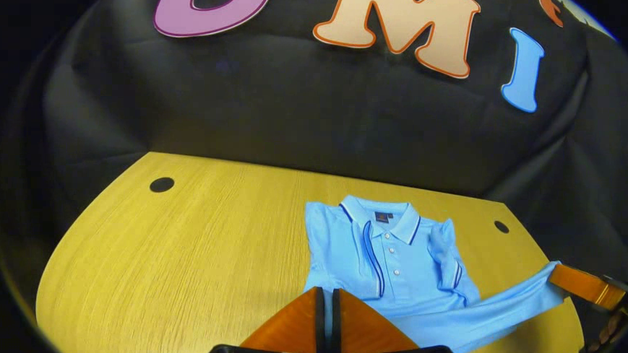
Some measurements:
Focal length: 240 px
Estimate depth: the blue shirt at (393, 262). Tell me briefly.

It's 30 centimetres away.

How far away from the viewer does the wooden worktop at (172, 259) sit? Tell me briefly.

Maybe 25 centimetres.

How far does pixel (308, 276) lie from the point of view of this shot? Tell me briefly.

26 centimetres, roughly.

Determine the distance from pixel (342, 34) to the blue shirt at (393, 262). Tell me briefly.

Around 44 centimetres.

